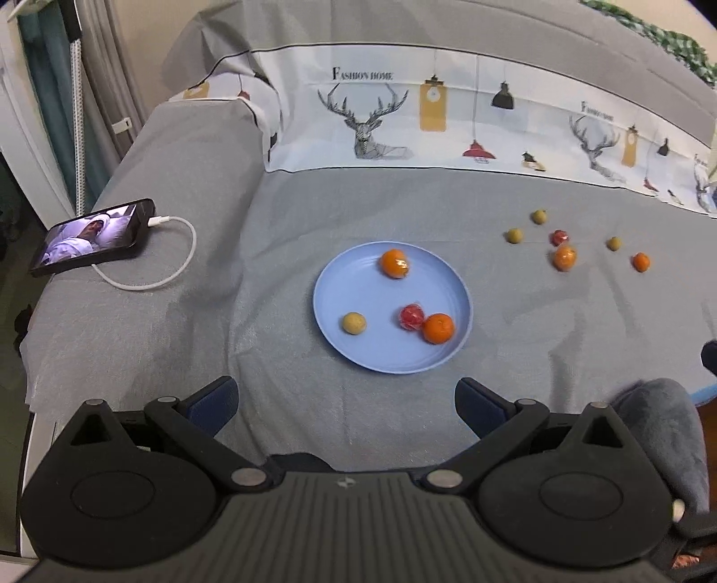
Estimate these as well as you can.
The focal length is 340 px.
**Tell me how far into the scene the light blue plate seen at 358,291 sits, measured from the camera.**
44.0 cm.

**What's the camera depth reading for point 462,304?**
41.7 cm.

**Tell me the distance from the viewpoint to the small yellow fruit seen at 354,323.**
39.3 cm.

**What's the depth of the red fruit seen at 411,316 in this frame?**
39.6 cm.

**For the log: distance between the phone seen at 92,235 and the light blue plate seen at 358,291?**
33.5 cm.

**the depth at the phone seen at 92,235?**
26.7 cm.

